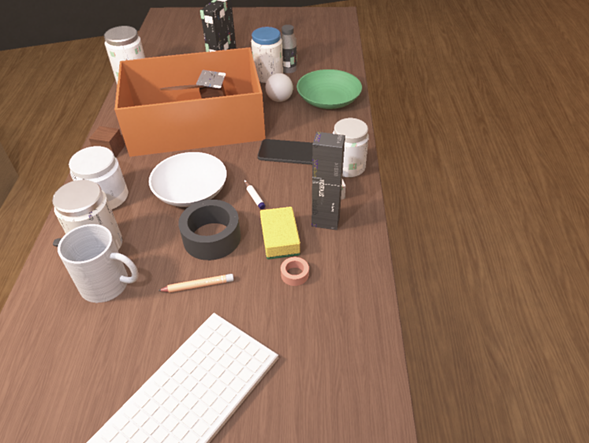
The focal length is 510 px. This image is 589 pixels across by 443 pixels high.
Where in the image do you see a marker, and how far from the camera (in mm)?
[198,283], 862 mm

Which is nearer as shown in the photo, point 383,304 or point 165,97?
point 383,304

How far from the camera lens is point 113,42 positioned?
1.202 m

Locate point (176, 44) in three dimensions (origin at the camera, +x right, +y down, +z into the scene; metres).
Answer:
(-0.339, -0.506, 1.469)

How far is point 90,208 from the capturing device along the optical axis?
2.726 feet

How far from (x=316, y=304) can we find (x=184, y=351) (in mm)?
224

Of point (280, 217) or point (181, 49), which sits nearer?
point (280, 217)

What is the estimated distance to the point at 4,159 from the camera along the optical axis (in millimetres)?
2385

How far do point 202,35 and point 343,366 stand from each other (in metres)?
1.115

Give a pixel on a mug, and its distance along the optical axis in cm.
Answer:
[98, 271], 80.2 cm

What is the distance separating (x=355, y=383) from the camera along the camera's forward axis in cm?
74.6

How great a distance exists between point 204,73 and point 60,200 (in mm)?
489

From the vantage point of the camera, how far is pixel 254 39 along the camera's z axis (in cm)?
124.5

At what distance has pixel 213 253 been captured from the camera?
89.9cm

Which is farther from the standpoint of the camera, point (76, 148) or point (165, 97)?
point (76, 148)

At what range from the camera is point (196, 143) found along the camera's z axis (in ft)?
3.694

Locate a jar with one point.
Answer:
(100, 172)

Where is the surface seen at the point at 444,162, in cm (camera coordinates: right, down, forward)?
(74.5, -29.4, 253.9)

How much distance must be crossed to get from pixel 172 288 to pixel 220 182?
10.39 inches

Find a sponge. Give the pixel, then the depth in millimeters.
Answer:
(280, 233), 907 millimeters

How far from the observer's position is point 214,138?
1126mm
